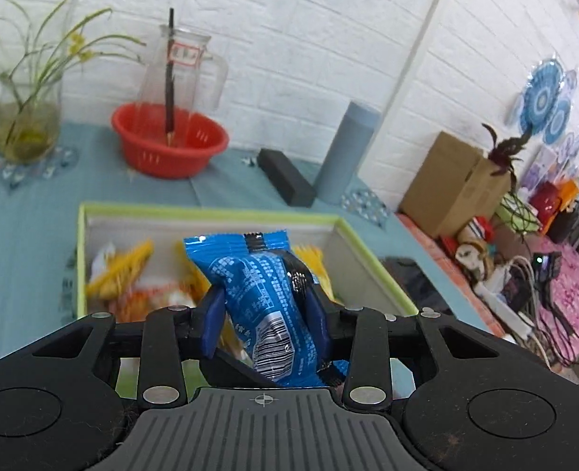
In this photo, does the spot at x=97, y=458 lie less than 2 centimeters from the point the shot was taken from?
no
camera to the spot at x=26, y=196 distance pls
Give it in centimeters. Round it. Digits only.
34
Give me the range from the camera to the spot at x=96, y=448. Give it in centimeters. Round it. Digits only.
4
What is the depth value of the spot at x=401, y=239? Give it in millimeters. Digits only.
638
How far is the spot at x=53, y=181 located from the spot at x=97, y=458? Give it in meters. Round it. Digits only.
0.46
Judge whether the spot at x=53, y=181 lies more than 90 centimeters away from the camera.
no
